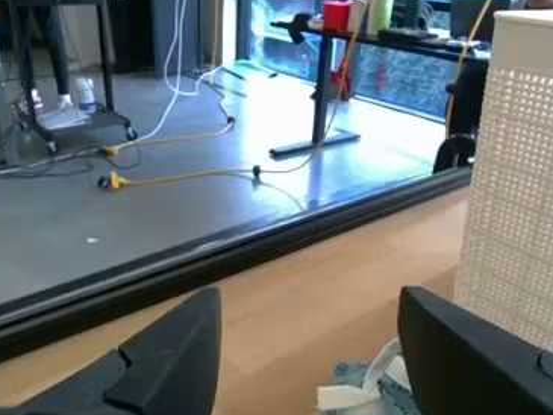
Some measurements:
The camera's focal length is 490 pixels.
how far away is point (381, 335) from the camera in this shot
14.2 inches or so.
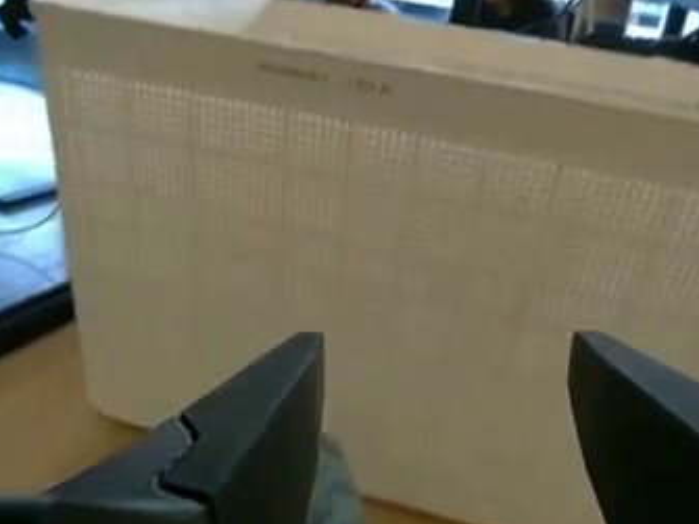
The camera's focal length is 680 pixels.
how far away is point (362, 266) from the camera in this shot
10.5 inches or so.
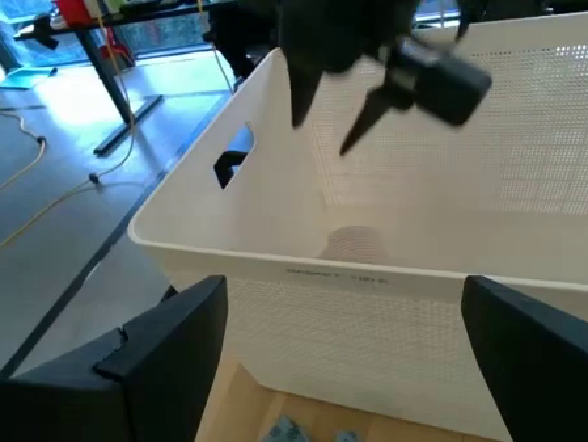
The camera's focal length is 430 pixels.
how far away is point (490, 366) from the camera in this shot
3.6 inches or so.
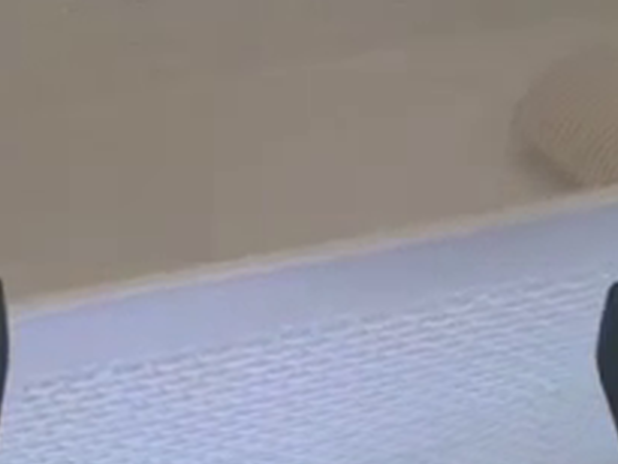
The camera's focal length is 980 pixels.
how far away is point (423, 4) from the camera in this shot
19.3 inches or so.
